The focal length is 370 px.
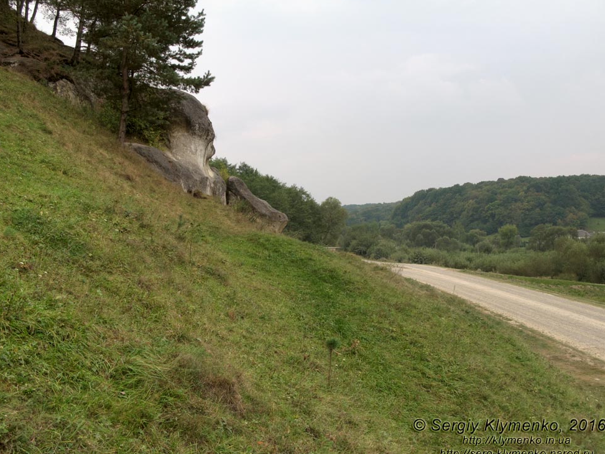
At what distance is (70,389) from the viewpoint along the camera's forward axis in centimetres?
338

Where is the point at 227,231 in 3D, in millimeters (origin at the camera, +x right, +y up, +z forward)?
(-3042, -162, 14886)

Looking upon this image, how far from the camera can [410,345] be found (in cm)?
823

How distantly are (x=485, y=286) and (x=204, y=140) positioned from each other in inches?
798

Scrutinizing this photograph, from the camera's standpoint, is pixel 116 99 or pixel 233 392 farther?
pixel 116 99

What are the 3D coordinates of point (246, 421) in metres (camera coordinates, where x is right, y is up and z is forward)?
(-0.62, -2.17, 4.13)

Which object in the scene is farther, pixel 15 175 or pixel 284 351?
pixel 15 175

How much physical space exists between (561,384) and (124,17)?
1884cm

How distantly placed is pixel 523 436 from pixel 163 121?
19192 mm

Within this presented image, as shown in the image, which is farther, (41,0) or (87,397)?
(41,0)

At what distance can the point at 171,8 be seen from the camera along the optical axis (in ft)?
54.4

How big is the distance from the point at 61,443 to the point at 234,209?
17363 millimetres

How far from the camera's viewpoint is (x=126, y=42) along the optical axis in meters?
15.2

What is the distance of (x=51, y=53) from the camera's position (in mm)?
20768

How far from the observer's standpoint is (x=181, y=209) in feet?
48.8

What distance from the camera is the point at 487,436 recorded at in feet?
18.8

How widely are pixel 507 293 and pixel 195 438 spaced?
74.4ft

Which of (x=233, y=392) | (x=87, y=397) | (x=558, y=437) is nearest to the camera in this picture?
(x=87, y=397)

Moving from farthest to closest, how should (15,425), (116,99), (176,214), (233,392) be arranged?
(116,99), (176,214), (233,392), (15,425)

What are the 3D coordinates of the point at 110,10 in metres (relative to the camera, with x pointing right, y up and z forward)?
(-8.63, 9.74, 16.47)

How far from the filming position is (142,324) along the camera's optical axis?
5.20 m

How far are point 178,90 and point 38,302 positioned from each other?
712 inches

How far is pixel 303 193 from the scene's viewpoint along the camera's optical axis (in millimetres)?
55444
